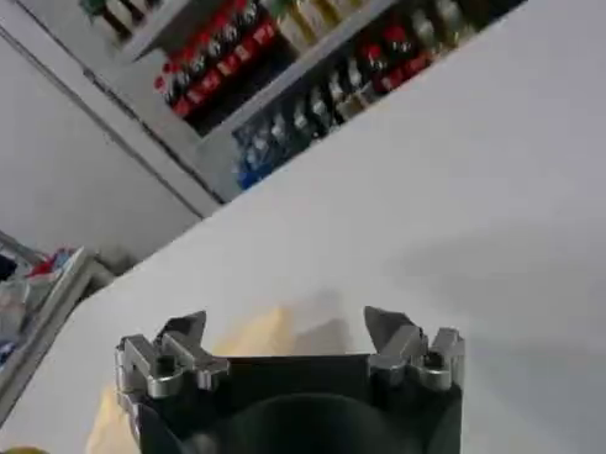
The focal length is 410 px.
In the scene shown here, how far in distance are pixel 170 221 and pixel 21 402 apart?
1821mm

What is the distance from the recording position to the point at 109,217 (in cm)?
242.9

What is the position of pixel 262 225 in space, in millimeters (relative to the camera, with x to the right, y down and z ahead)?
(-49, -2, 480)

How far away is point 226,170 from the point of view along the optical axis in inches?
57.58

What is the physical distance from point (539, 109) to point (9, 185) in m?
2.83

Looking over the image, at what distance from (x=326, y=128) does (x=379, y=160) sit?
96.2cm

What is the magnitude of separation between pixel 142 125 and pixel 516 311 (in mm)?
1240

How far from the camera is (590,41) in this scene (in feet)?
1.05

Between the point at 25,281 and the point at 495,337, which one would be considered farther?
the point at 25,281

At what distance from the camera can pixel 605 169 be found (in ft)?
0.79

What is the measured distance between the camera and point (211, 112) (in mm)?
1335

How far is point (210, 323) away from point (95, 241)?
2495 millimetres

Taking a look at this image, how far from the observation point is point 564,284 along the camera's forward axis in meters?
0.21

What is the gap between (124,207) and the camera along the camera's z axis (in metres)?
2.37

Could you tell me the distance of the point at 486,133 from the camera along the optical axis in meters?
0.33

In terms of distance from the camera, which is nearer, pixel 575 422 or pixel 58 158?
pixel 575 422

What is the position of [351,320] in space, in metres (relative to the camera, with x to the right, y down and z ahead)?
(0.033, 0.066, 0.290)

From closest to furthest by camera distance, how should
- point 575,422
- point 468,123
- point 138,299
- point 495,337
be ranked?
point 575,422 < point 495,337 < point 468,123 < point 138,299

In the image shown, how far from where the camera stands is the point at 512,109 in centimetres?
32.9

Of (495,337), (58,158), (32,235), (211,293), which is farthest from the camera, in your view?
(32,235)

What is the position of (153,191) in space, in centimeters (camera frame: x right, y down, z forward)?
(-85.0, -19.9, 226.8)

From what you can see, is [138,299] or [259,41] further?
[259,41]

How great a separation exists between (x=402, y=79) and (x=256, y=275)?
97.3 cm
